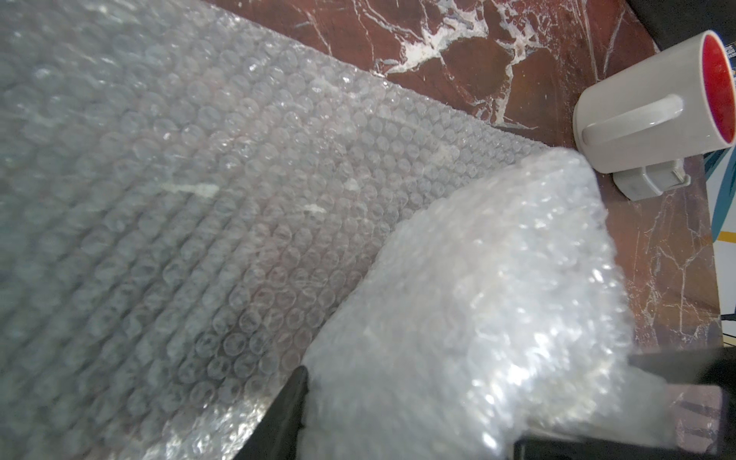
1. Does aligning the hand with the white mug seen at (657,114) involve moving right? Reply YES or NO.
YES
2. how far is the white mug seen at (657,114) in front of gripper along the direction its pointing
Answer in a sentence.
Counting only the direction the gripper points, the white mug seen at (657,114) is ahead of the jaw tips by 14 centimetres.
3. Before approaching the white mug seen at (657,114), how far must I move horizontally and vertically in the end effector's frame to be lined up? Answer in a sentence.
The sideways and vertical offset from the gripper's axis to the white mug seen at (657,114) is 21 centimetres right and 7 centimetres up.
